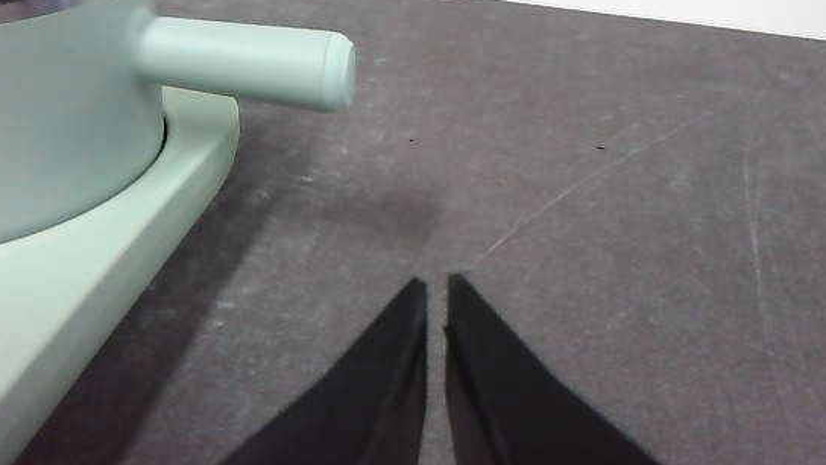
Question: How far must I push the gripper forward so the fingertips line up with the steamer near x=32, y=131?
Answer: 116 mm

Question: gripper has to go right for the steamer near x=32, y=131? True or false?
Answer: False

